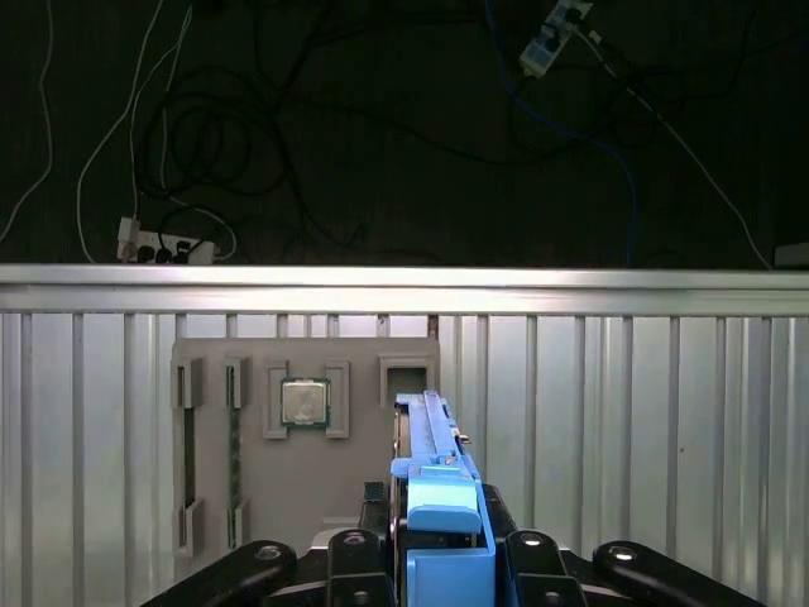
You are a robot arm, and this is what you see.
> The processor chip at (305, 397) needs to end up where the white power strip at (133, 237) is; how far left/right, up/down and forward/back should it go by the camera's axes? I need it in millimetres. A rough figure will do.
left: 576 millimeters, up: 241 millimeters and forward: 817 millimeters
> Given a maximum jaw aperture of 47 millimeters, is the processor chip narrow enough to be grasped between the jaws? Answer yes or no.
yes
